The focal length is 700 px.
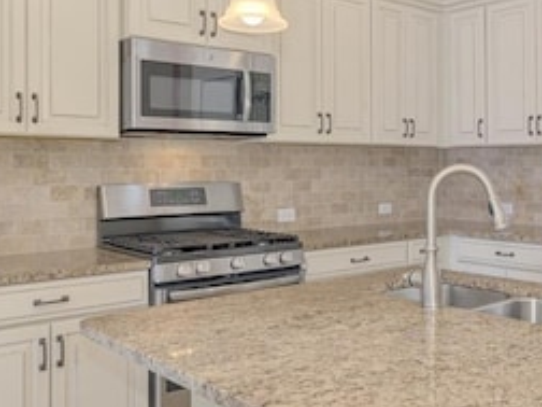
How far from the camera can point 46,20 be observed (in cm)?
307

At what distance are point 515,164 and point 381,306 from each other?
9.45ft

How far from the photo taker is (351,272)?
3.84 meters

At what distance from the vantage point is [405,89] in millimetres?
4361

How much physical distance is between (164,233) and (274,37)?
115 centimetres

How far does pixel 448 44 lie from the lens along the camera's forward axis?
4.54m

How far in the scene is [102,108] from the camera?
10.6ft

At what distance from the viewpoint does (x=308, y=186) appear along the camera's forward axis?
4366 millimetres

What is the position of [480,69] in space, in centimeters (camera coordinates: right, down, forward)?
(134, -86, 432)

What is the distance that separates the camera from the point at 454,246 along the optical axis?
429cm

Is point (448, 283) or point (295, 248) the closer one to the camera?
point (448, 283)

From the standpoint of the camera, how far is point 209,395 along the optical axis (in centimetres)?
135

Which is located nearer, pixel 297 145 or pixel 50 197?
pixel 50 197

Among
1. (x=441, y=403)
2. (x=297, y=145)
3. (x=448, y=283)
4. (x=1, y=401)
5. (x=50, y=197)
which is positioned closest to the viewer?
(x=441, y=403)

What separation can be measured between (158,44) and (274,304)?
164 cm

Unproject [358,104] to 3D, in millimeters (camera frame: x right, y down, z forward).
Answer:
(527, -590, 4151)

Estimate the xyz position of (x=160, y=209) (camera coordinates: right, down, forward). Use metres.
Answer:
(-0.53, 0.03, 3.69)

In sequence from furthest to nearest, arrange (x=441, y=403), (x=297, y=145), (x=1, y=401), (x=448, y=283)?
1. (x=297, y=145)
2. (x=1, y=401)
3. (x=448, y=283)
4. (x=441, y=403)

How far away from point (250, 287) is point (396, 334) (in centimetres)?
169

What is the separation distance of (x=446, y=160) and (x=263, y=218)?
1.58 meters

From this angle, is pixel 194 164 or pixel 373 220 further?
pixel 373 220

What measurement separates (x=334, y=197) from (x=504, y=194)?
1139mm

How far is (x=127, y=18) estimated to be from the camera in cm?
322
